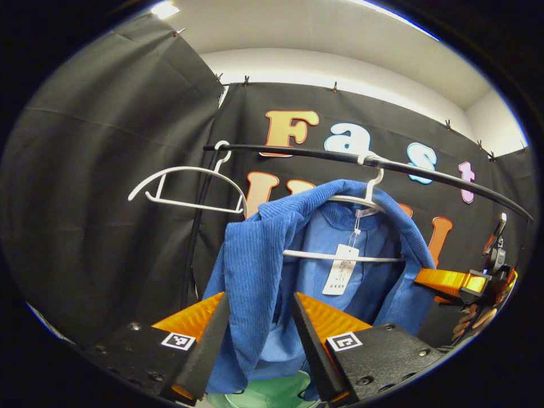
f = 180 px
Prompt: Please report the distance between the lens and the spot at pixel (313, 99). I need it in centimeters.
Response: 81.0 centimeters or so.

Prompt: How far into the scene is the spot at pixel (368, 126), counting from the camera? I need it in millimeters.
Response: Estimated at 750 millimeters.

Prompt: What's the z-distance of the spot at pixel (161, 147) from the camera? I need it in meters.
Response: Roughly 0.643 meters from the viewpoint.

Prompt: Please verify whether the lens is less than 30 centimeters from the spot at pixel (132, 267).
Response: no

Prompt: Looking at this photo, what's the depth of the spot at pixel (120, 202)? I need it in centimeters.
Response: About 51.1 centimeters.

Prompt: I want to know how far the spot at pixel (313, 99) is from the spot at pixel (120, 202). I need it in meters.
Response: Straight line: 1.057 meters.

